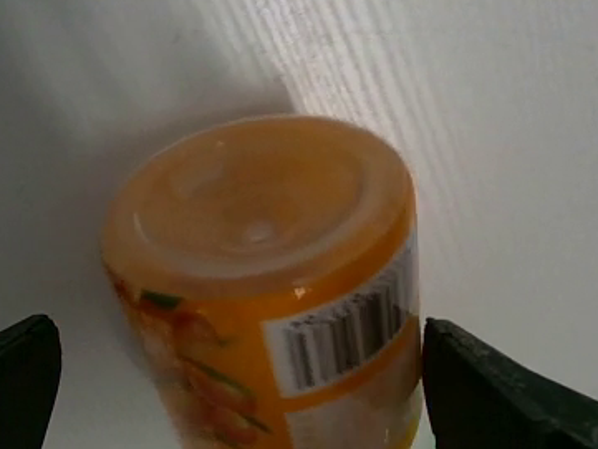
Report the depth value at pixel x=96, y=390.
Answer:
Around 18.5 cm.
Please tell me the depth of pixel x=146, y=234 as seen from the camera.
Answer:
12.2 cm or so.
Camera distance of pixel x=221, y=207?
Answer:
The camera is 12.7 cm from pixel x=221, y=207.
Is pixel x=572, y=30 more remote from the camera than pixel x=47, y=96?
Answer:
Yes.
Does pixel x=502, y=194 sit beyond the 40 cm mark from the camera?
Answer:
No.
Give me the range from the camera to pixel x=535, y=151.
Answer:
That's 19.2 cm.
how far apart pixel x=47, y=96 and pixel x=572, y=30
Answer:
approx 13.9 cm
Estimate the distance that separates pixel x=146, y=234 and pixel x=96, y=390.
Answer:
Just about 8.4 cm.
